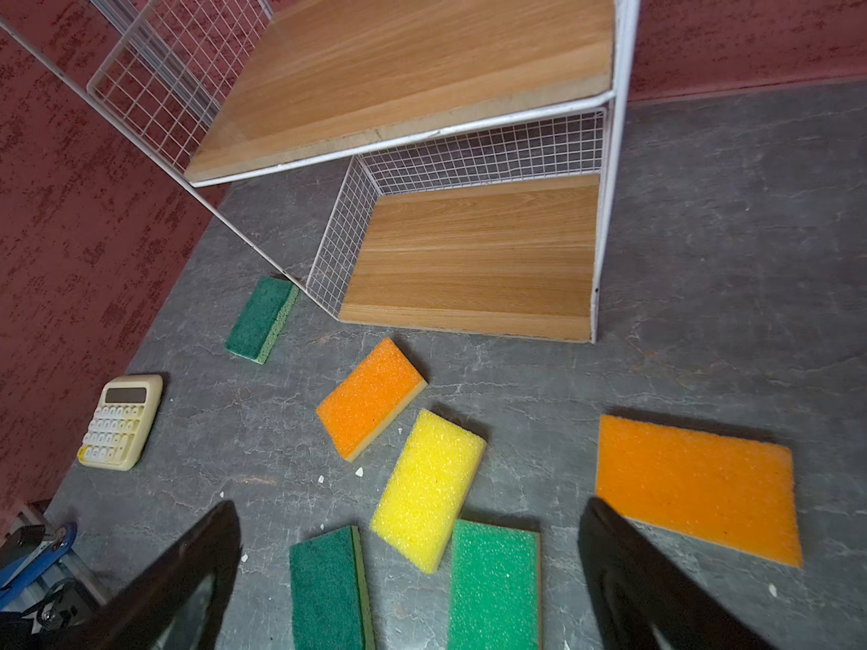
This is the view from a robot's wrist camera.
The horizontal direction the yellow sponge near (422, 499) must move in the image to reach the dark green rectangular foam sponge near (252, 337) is left.
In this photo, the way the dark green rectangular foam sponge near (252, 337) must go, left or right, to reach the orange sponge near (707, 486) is right.
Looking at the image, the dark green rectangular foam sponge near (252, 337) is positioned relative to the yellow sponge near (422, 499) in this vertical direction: up.
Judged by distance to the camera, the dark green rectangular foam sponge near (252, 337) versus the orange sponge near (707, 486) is farther.
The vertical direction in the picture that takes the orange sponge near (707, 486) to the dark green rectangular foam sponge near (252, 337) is up.
